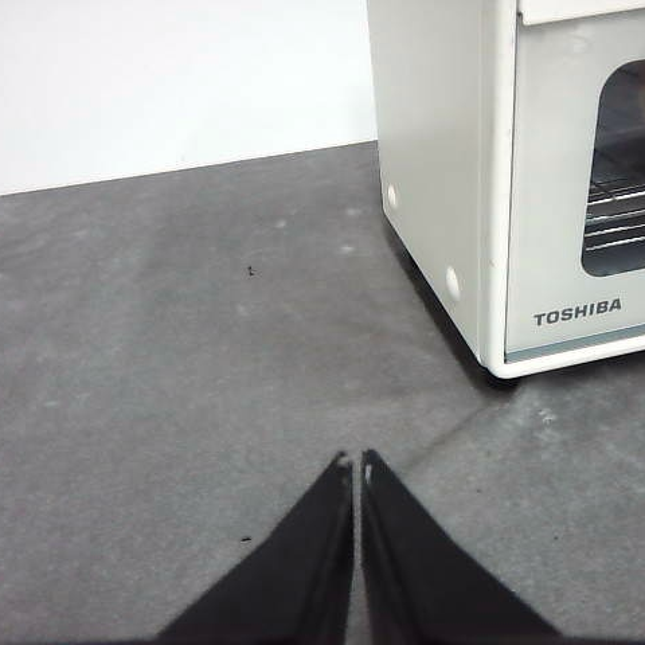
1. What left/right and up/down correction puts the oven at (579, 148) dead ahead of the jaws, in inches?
Right by 3.3 in, up by 2.1 in
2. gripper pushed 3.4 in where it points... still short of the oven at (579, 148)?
Yes
